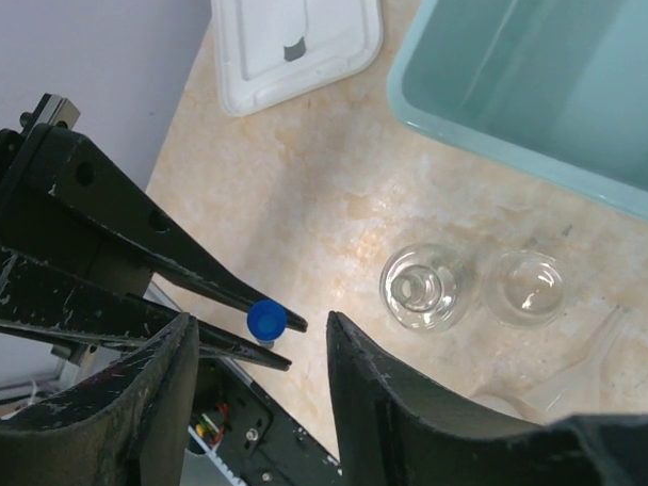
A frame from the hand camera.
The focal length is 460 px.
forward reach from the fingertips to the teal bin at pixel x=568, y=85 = 26.3 centimeters
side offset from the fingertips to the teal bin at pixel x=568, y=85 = right 24.2 centimeters
